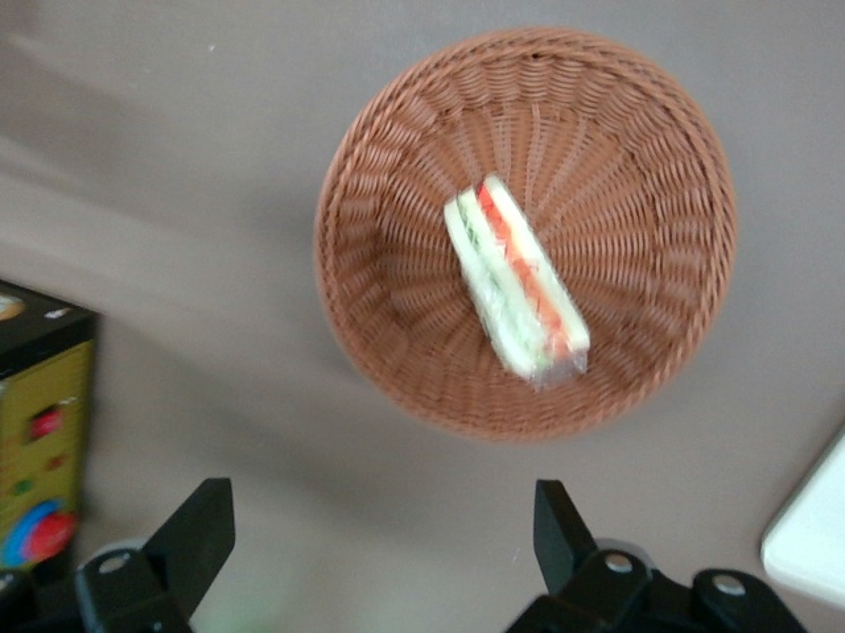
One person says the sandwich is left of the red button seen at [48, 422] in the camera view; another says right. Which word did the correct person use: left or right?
right
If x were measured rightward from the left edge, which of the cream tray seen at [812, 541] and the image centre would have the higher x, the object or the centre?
the object
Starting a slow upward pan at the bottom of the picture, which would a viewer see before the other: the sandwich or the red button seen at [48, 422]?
the red button
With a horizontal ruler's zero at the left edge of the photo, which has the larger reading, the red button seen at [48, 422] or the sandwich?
the sandwich
